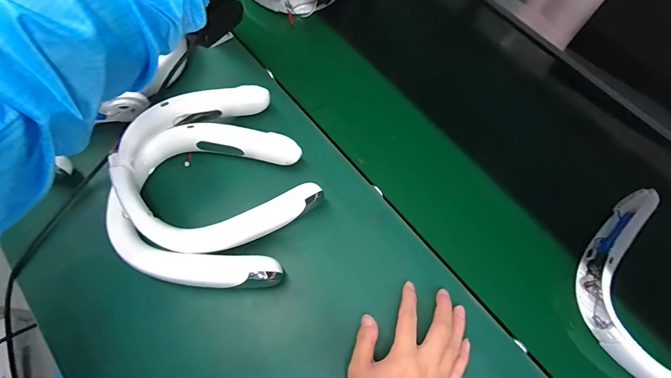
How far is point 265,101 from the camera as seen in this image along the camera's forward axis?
47.0cm

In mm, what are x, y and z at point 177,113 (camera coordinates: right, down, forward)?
(-184, -87, 411)

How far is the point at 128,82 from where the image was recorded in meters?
0.331

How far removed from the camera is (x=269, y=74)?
0.538 m

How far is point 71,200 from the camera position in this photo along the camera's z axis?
0.426 metres

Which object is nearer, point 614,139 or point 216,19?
point 216,19

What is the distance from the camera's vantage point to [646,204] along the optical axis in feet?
1.420

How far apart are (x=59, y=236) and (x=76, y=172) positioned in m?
0.079

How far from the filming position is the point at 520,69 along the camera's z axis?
0.801 meters

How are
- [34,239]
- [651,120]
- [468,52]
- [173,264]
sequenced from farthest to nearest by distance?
[468,52] → [651,120] → [34,239] → [173,264]

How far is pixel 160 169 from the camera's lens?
449 millimetres

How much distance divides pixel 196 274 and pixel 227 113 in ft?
0.678

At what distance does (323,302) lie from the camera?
409mm

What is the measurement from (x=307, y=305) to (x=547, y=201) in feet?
2.208

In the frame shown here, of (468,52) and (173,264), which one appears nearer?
(173,264)

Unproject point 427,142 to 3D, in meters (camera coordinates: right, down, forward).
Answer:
(0.130, -0.066, 0.498)

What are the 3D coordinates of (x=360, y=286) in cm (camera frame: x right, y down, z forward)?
(2.9, 11.5, 41.4)

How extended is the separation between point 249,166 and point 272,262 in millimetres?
143

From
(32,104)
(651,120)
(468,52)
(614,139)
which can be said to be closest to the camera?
(32,104)

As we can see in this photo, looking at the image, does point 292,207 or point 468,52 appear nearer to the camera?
point 292,207

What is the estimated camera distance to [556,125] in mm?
793

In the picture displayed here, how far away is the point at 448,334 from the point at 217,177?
0.330 metres

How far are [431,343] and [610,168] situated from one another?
0.650 meters
